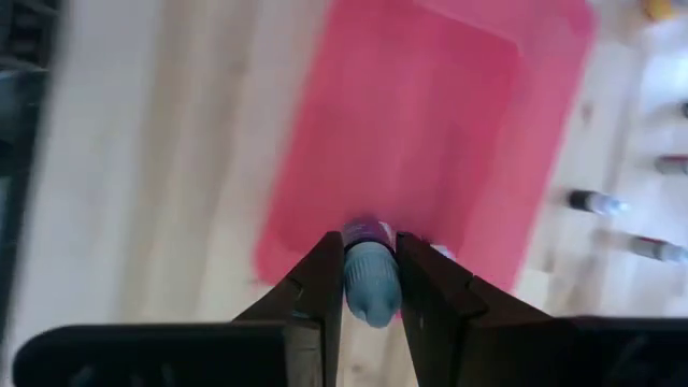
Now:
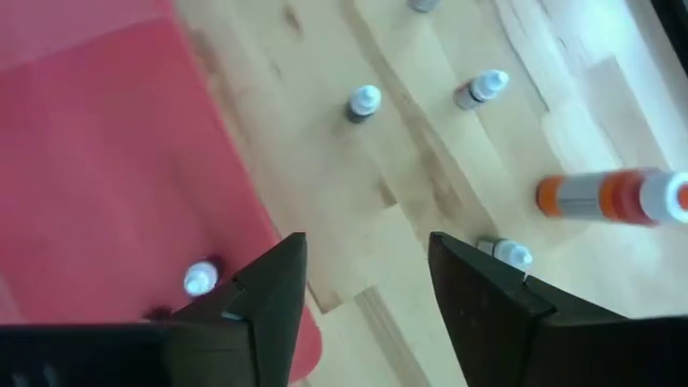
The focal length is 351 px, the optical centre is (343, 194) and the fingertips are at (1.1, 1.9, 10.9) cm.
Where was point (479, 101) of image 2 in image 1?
[659, 258]
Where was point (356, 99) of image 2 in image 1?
[597, 198]
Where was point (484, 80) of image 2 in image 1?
[678, 249]
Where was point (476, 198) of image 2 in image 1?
[598, 307]
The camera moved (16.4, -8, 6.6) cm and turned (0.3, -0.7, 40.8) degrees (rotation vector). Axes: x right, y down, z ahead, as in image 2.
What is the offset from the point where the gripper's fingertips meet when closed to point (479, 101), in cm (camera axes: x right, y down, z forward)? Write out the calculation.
Match in image 1: (659, 258)
Lens distortion: small
Corrected for the turn = (659, 258) rotated by (-0.3, 0.7, -40.8) degrees = (632, 35)
Parallax in x = 632 - 479 = 153 px
Pixels from centre = 632 - 343 = 289 px
Depth = (focal length * move right - pixels from centre * move ahead) / parallax = (351 * 16.4 - 289 * 6.6) / 153 = (5756.4 - 1907.4) / 153 = 3849 / 153 = 25.2 cm
Right of the camera = (x - centre x) * depth / focal length = (479 - 343) * 25.2 / 351 = 9.8 cm
Down from the camera = (y - centre y) * depth / focal length = (101 - 194) * 25.2 / 351 = -6.7 cm
From the fingertips = (right, down, depth) - fingertips = (9.8, -6.7, 25.2) - (1.1, 1.9, 10.9) = (8.7, -8.6, 14.3) cm
Between the fingers? no
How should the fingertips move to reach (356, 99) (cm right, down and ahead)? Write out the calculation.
Match in image 1: (597, 198)
Lens distortion: small
Corrected for the turn = (597, 198) rotated by (-0.3, 0.7, -40.8) degrees = (544, 30)
Parallax in x = 544 - 356 = 188 px
Pixels from centre = 544 - 343 = 201 px
Depth = (focal length * move right - pixels from centre * move ahead) / parallax = (351 * 16.4 - 201 * 6.6) / 188 = (5756.4 - 1326.6) / 188 = 4429.8 / 188 = 23.6 cm
Right of the camera = (x - centre x) * depth / focal length = (356 - 343) * 23.6 / 351 = 0.9 cm
Down from the camera = (y - centre y) * depth / focal length = (99 - 194) * 23.6 / 351 = -6.4 cm
From the fingertips = (right, down, depth) - fingertips = (0.9, -6.4, 23.6) - (1.1, 1.9, 10.9) = (-0.2, -8.3, 12.7) cm
Between the fingers? no
